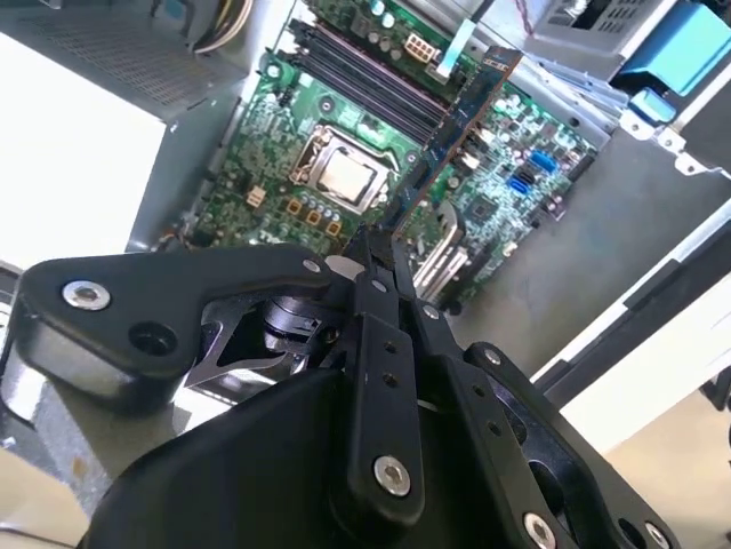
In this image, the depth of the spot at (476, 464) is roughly 7.2 centimeters.
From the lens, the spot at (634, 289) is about 23.1 centimeters away.
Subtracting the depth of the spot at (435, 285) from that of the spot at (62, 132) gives -18.9 centimeters.
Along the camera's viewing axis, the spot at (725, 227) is 20.8 centimeters out.
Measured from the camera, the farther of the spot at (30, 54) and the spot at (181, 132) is the spot at (181, 132).
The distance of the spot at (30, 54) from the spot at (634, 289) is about 30.0 centimeters.
